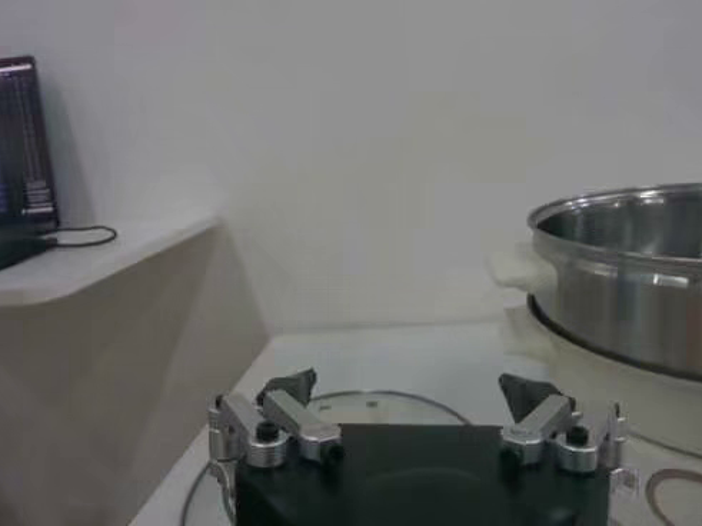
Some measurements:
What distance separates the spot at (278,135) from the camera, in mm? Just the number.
715
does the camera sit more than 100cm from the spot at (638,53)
nope
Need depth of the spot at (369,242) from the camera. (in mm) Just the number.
738
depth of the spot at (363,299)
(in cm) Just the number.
76.7
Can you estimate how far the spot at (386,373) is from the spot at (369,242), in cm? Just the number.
21.4
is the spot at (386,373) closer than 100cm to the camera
yep
